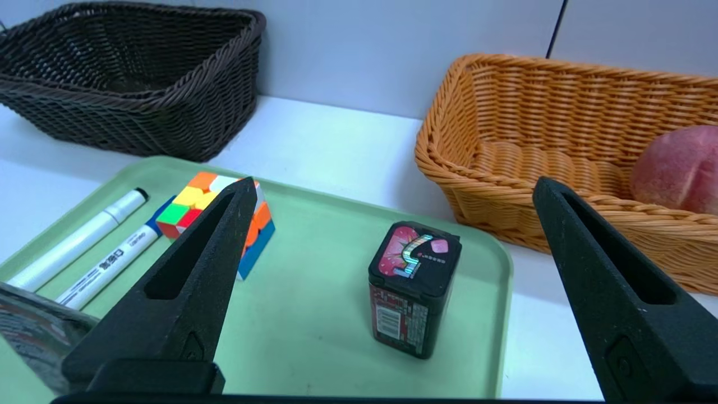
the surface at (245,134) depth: 44.4 centimeters.
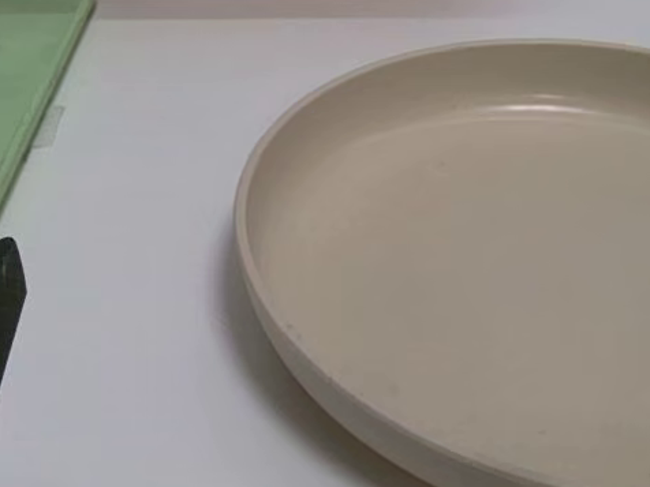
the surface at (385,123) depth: 32.0 centimeters.
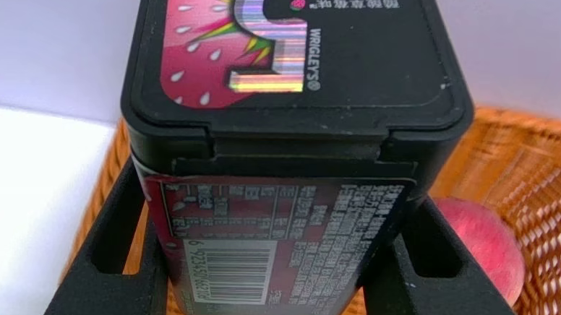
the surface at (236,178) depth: 7.0 centimeters.
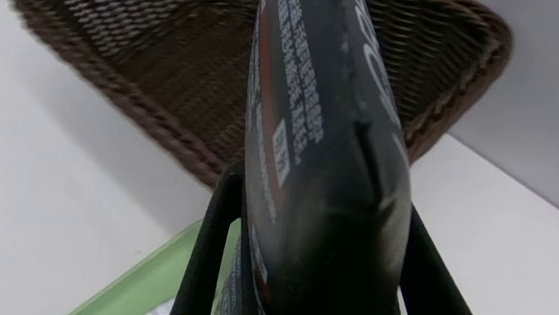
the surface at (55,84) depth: 46.4 centimeters.
